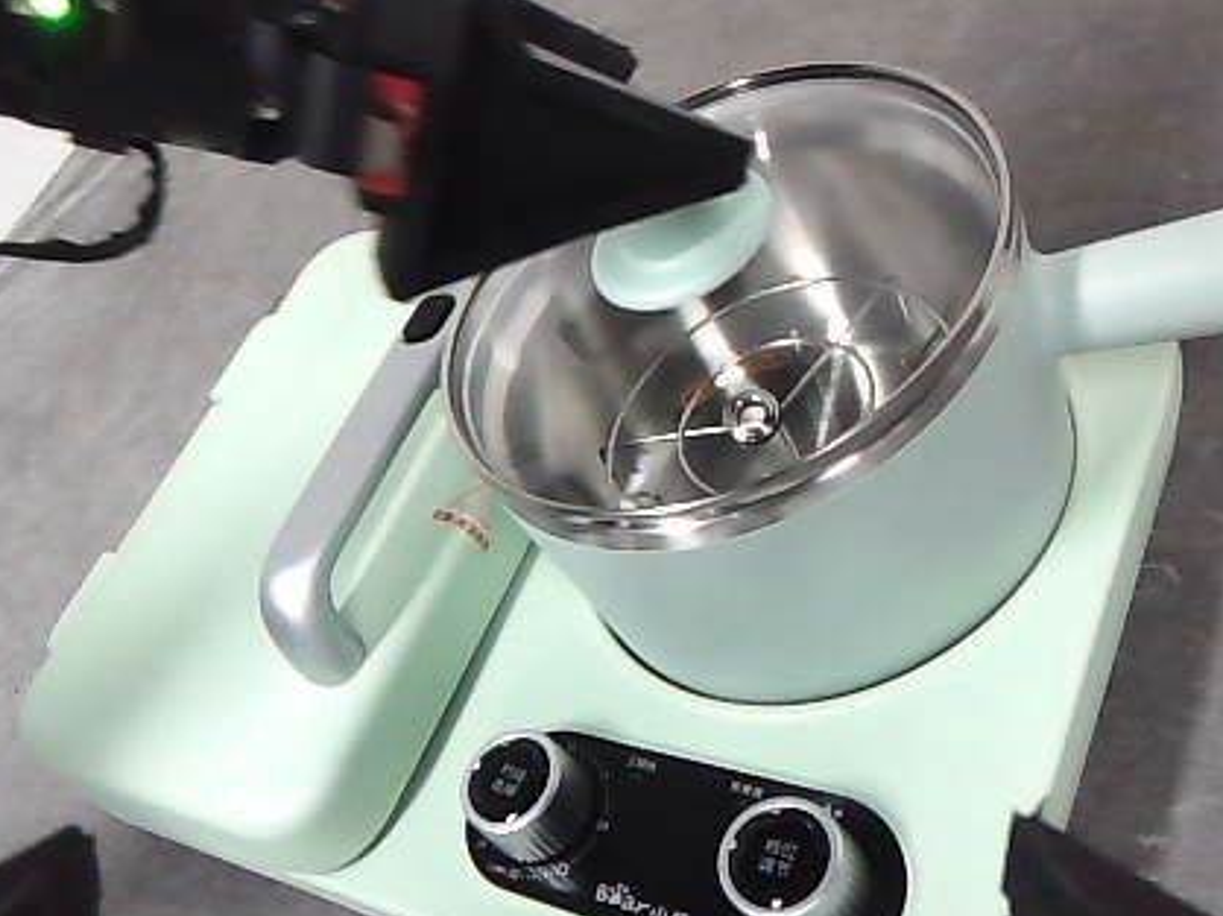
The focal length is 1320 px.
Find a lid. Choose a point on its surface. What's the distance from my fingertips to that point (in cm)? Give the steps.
Where the fingertips would meet: at (560, 866), depth: about 12.3 cm
Lid: at (674, 376), depth: about 36.9 cm
Ahead = object depth - fingertip depth = 36.9 - 12.3 = 24.6 cm
Right of the fingertips: about 3.4 cm
Down from the fingertips: about -7.8 cm
Total distance = sqrt(ahead^2 + right^2 + down^2) = sqrt(24.6^2 + 3.4^2 + (-7.8)^2) = 26.0 cm
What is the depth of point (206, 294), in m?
0.782
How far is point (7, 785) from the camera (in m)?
0.603
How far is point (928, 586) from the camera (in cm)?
33.7
